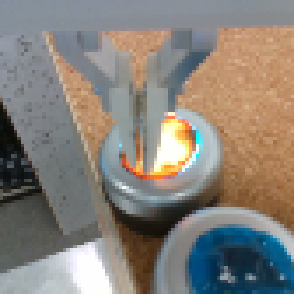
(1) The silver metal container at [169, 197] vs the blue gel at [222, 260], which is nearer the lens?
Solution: The blue gel.
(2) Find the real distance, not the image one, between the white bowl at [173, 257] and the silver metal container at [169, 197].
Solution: 3.2 centimeters.
